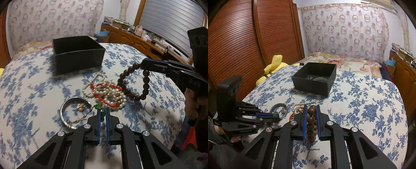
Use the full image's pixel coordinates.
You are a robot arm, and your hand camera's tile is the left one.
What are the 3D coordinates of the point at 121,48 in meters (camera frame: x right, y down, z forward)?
(0.088, -0.185, 0.402)

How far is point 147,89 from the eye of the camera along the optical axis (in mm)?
155

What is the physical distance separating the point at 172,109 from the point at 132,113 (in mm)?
154

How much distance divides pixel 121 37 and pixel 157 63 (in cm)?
171.2

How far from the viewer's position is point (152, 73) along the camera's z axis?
30.2 cm

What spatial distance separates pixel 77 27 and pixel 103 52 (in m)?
2.042

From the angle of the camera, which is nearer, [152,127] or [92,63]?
[152,127]

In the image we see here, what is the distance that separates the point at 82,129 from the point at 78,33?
7.355ft

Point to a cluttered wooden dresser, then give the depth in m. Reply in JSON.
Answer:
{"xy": [138, 37], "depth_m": 1.298}

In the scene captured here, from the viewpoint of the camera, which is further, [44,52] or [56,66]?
[44,52]

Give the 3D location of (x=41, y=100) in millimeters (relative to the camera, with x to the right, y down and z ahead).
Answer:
(-123, 31, 131)

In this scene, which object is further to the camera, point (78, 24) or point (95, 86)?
point (78, 24)

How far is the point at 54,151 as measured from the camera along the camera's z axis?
4.0 cm

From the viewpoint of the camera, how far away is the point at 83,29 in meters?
1.745

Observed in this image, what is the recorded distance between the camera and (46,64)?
20.6 cm

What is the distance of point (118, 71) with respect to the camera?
0.249 meters

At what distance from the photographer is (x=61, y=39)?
22.4cm

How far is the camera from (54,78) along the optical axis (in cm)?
17.7
